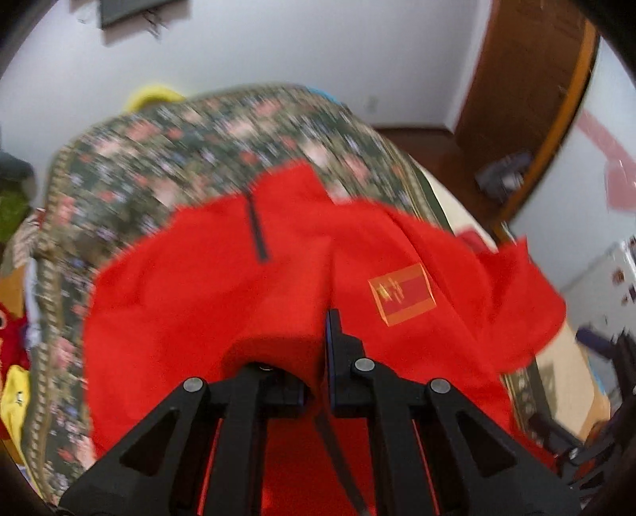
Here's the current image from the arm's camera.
Compute the depth of the point at <222, 138> in camera coordinates. No need to be exact. About 35 cm.
Depth estimate for the point at <153, 252>, please. No need to be exact. Its depth is about 21 cm.
which is nearer, the point at <334, 76> or the point at <149, 143> The nearer one is the point at <149, 143>.
Tell me if the point at <380, 91> is beyond 200 cm from the camera. no
State how much farther from the camera the point at <424, 82> is than the point at <364, 319>. No need to be exact. Roughly 108 cm.
Distance of the point at <364, 319> relative to the point at <380, 91>? No need to be exact. 157 cm or so.
How far is the point at <149, 143> from the point at <222, 138>? No need to be exact. 14 cm or so.
